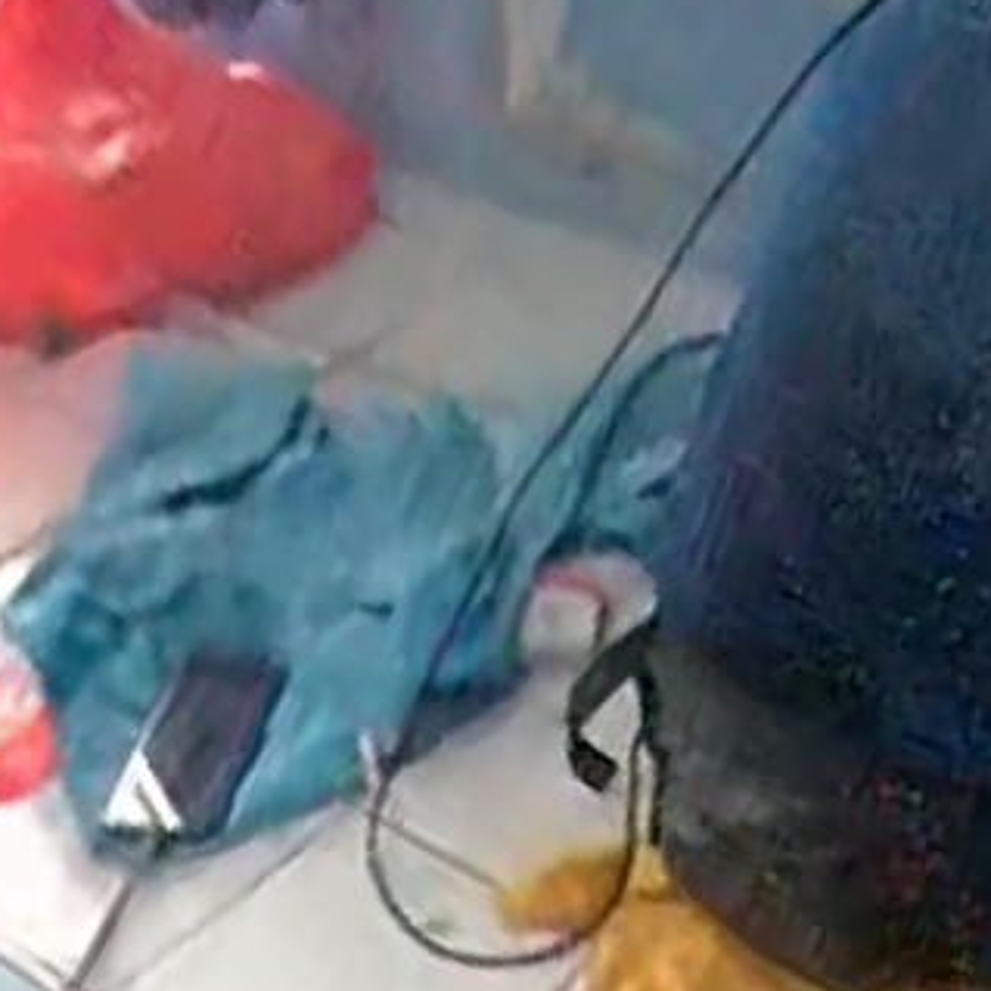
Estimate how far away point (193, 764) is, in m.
1.294
